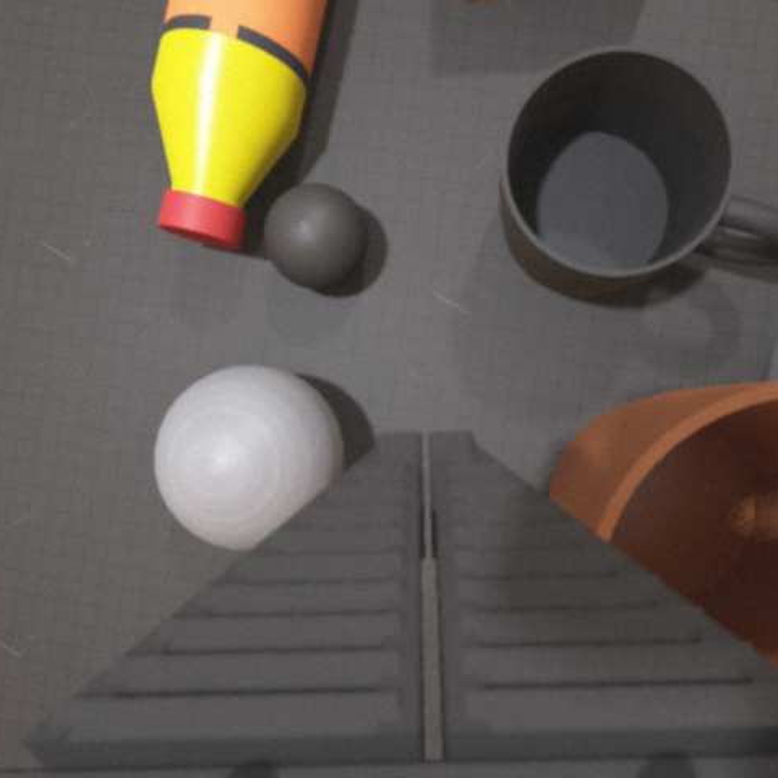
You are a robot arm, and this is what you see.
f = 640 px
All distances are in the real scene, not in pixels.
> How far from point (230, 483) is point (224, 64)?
around 0.14 m
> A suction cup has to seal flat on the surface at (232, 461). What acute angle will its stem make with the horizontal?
around 81°
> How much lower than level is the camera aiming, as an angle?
around 82°
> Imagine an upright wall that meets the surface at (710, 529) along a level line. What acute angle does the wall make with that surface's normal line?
around 0°
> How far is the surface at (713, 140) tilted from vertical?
around 1°
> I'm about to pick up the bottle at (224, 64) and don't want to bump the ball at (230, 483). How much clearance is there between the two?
around 0.05 m
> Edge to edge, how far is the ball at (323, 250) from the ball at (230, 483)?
around 0.03 m
